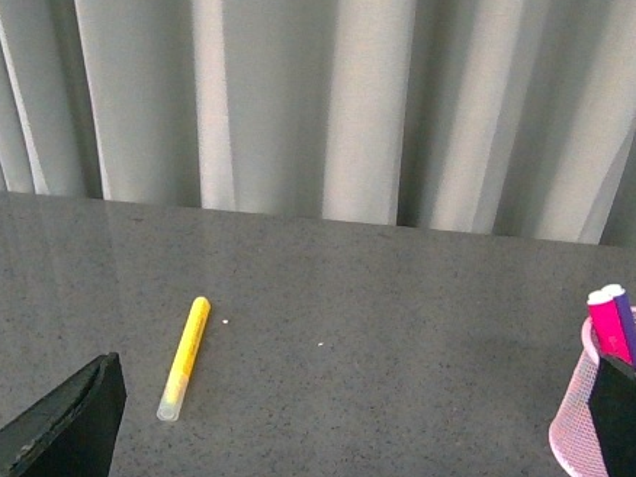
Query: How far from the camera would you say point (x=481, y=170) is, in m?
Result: I'd say 0.630 meters.
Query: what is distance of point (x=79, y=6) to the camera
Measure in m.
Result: Roughly 0.553 meters.
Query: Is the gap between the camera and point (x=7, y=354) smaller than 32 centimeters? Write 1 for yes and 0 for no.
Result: 0
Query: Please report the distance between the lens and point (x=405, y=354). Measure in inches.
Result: 19.0 inches or so.
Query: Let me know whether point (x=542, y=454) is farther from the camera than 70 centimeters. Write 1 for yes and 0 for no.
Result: 0
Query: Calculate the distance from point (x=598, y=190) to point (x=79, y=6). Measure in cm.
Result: Approximately 56.3 centimeters.
